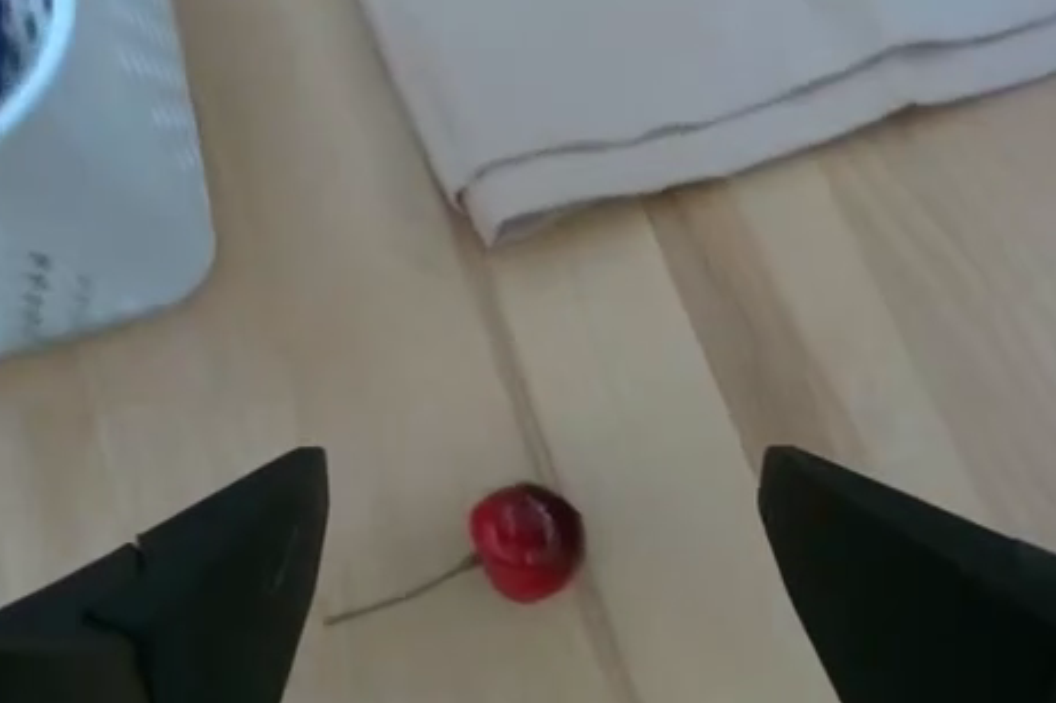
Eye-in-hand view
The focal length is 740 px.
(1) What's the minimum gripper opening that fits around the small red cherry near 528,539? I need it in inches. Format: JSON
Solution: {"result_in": 0.9}
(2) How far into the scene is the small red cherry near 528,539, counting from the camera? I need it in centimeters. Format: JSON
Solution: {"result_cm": 14.9}
